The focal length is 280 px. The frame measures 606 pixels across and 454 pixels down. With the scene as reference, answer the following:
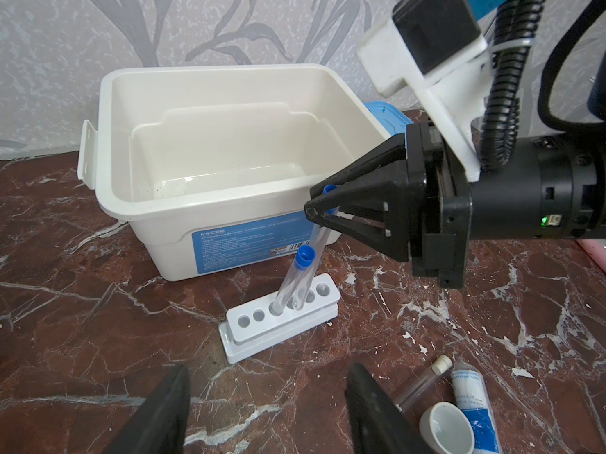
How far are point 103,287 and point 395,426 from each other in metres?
0.391

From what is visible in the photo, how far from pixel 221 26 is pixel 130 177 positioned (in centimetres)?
32.9

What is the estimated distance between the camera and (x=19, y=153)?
0.425 m

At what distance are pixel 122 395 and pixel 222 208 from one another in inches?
8.71

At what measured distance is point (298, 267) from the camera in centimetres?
24.2

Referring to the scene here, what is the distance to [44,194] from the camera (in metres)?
0.388

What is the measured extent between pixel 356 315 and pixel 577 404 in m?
0.291

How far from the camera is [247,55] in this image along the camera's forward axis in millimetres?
523

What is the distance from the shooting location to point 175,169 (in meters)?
0.446

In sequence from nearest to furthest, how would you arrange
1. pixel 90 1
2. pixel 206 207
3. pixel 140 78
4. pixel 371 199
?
pixel 371 199 < pixel 206 207 < pixel 140 78 < pixel 90 1

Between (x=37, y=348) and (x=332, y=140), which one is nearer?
(x=37, y=348)

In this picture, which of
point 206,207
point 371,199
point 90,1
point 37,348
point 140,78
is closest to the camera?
point 371,199

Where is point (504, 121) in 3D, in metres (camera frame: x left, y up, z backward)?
(-0.091, 0.045, -0.138)

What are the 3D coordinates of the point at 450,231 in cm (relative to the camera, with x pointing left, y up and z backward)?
(-7.5, -0.2, -15.4)

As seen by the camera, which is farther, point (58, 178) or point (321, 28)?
point (321, 28)

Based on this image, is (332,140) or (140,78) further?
(332,140)

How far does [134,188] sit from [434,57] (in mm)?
307

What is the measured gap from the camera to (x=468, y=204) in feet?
0.474

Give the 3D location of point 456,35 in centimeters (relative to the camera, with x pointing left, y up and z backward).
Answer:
(-6.7, 8.0, -13.1)

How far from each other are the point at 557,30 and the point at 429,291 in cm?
64.9

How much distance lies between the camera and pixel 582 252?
23.09 inches

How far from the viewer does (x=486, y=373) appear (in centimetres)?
40.0

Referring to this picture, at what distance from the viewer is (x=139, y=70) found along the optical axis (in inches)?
13.06
